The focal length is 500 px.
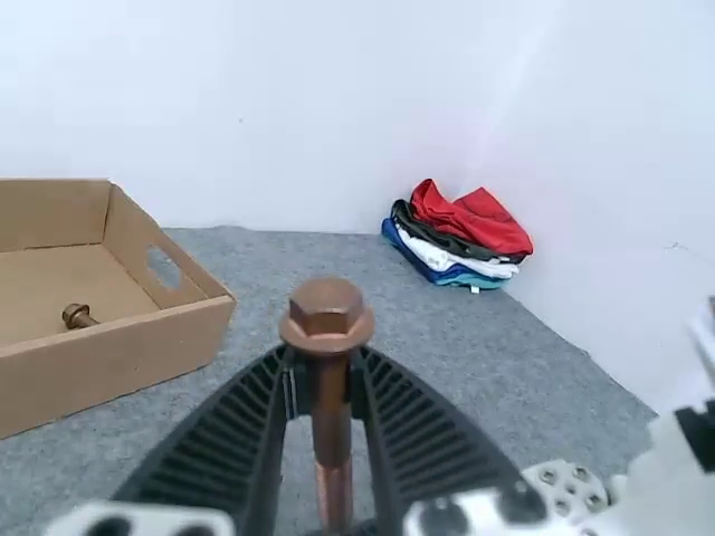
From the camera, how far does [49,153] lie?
1.485ft

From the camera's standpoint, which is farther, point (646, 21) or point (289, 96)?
point (646, 21)

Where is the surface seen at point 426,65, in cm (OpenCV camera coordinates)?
(9.2, -26.8, 66.8)

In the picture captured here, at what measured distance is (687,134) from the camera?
2.035 ft

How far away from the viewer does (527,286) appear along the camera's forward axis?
80.1 centimetres

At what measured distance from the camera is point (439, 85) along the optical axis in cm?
70.4

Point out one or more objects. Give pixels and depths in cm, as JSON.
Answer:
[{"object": "bolt", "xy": [325, 315], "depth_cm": 10.7}]

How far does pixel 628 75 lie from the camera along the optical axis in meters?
0.670

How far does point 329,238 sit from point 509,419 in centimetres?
34.2

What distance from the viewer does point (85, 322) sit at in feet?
1.218

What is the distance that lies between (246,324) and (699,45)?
623 mm

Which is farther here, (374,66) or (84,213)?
(374,66)

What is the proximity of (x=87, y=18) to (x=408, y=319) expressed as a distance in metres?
0.429

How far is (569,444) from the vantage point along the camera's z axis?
50.7 cm

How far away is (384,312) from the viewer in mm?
592

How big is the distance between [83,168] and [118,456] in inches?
11.50

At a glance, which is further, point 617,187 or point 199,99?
point 617,187

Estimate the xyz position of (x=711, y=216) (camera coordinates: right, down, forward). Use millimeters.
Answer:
(425, -62, 605)
